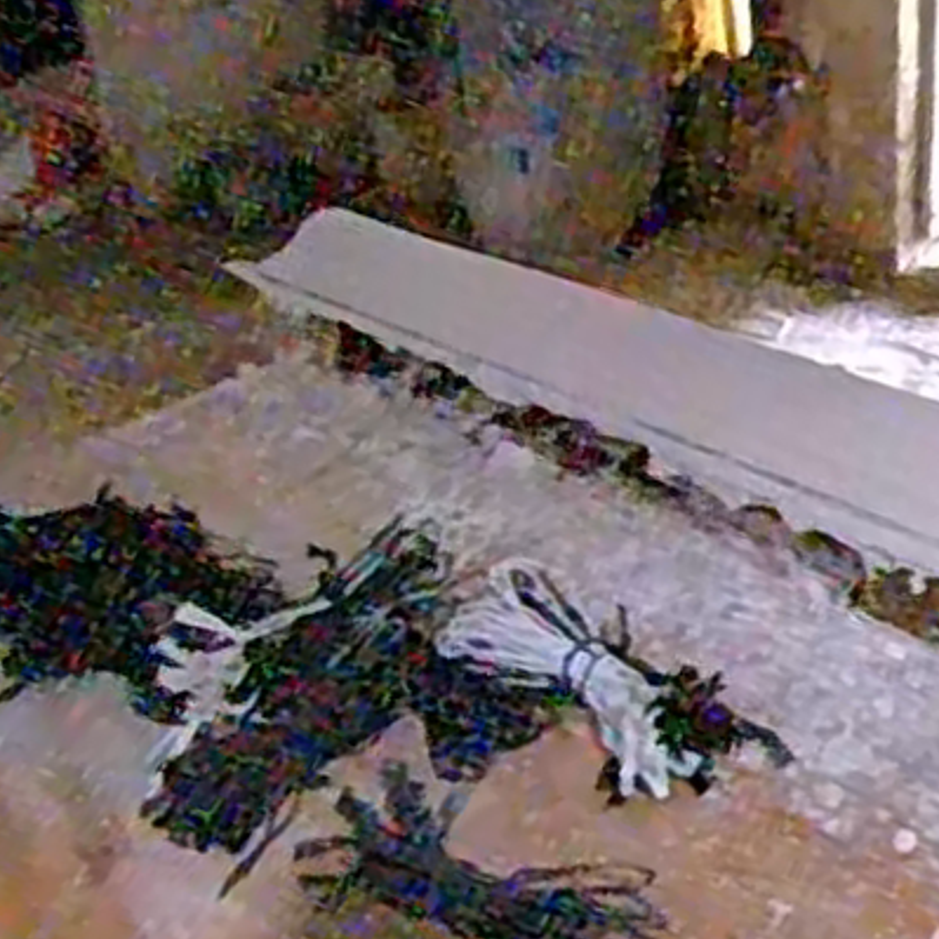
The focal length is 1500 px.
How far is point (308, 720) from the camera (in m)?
0.634
